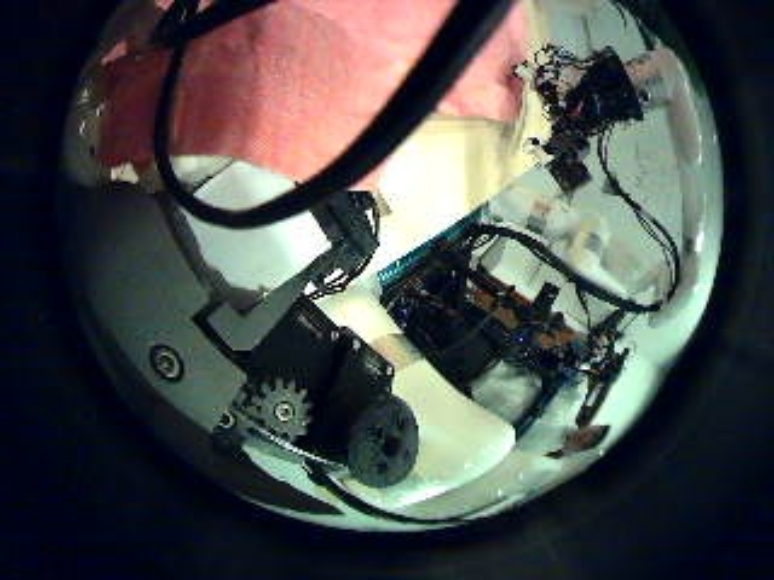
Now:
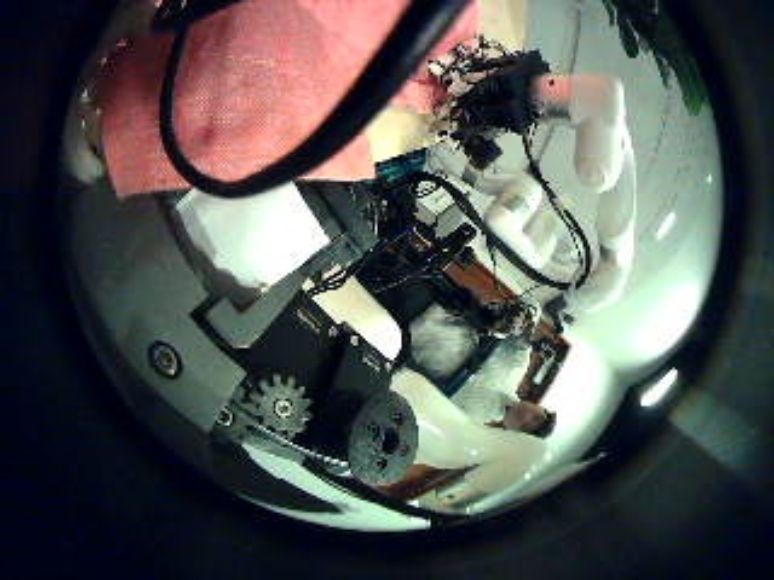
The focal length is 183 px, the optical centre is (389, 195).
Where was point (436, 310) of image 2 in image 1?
[497, 365]
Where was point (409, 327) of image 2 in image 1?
[469, 383]
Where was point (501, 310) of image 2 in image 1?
[565, 351]
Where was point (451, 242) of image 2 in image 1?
[536, 310]
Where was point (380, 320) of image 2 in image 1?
[497, 426]
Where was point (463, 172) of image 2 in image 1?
[528, 221]
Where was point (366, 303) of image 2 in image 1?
[480, 416]
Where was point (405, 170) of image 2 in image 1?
[463, 226]
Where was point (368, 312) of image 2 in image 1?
[485, 425]
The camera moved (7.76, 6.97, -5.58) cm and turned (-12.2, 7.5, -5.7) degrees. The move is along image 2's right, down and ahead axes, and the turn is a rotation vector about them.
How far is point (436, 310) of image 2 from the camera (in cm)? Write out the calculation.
Same point in image 1: (497, 365)
Lens distortion: too large to triangulate
Depth by eye ≈ 63.7 cm
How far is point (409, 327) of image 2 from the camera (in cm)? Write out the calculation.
Same point in image 1: (469, 383)
Lens distortion: too large to triangulate
Depth by eye ≈ 59.6 cm
